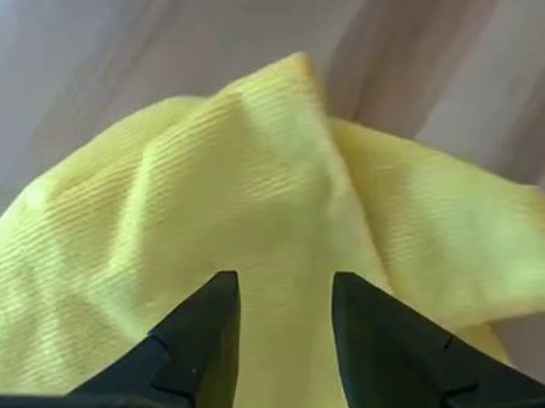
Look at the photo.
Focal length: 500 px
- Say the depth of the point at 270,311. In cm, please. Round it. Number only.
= 16
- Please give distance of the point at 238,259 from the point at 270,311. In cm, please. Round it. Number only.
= 2
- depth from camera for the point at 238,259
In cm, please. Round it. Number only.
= 16
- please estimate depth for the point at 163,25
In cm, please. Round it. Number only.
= 20
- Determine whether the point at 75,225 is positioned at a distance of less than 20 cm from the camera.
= yes
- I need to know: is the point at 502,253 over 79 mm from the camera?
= yes
